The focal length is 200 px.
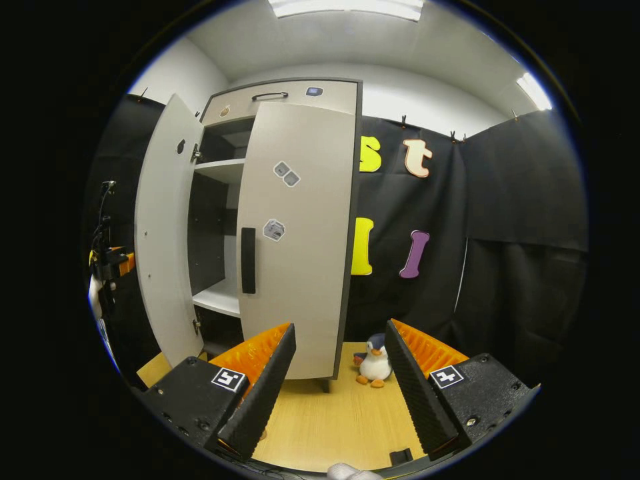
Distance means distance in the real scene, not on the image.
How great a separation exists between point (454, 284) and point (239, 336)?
3.747 feet

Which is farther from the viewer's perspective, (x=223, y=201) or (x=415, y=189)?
(x=415, y=189)

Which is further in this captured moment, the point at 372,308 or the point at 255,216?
the point at 372,308

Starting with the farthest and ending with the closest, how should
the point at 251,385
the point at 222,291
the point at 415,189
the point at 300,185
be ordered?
1. the point at 415,189
2. the point at 222,291
3. the point at 300,185
4. the point at 251,385

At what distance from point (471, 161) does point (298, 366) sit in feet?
4.58

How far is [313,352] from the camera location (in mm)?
449

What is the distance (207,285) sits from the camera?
596mm

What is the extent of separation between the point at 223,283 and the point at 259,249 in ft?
1.12

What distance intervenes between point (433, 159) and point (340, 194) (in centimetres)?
85.7

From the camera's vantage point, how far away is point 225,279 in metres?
0.71

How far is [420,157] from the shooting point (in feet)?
2.99

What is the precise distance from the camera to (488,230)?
764 millimetres

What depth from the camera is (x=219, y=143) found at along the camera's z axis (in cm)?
55.4

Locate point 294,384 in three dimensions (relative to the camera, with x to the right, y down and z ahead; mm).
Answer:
(-97, 526, 483)

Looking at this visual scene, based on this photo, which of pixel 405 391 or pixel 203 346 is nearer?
pixel 405 391

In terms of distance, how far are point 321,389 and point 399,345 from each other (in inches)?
23.31

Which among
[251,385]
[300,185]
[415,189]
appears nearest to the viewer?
[251,385]

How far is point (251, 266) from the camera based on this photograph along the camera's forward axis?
1.398 feet

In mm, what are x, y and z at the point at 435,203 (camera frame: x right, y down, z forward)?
(599, -236, 922)

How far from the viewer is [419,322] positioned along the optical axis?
977mm

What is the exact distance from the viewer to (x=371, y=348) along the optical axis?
1.769ft

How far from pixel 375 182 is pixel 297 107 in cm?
61.6

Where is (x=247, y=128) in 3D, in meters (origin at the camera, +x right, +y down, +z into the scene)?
(-0.234, -0.401, 0.495)
